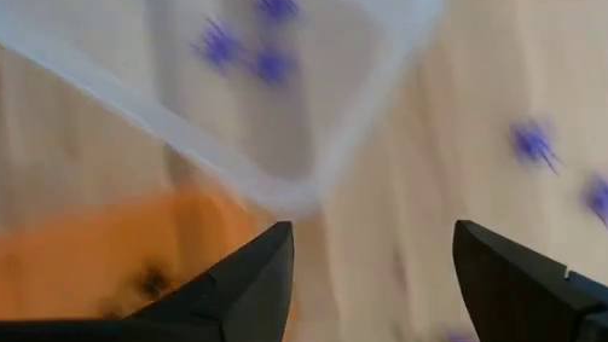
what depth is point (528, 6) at around 225 mm
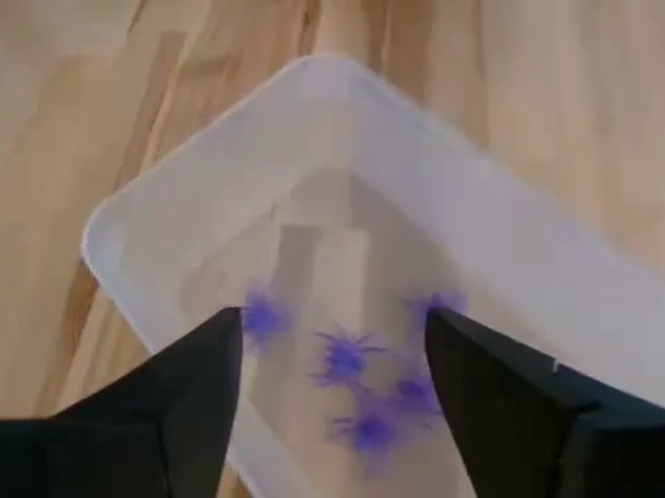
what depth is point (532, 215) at around 213 mm
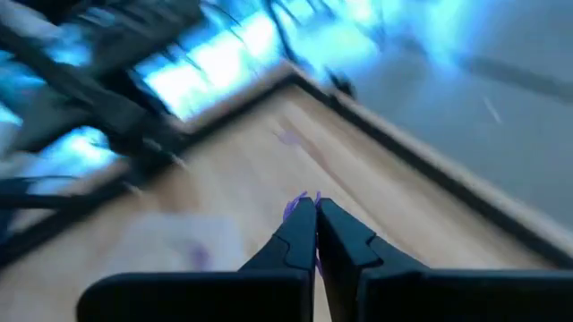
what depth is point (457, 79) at around 1748 mm
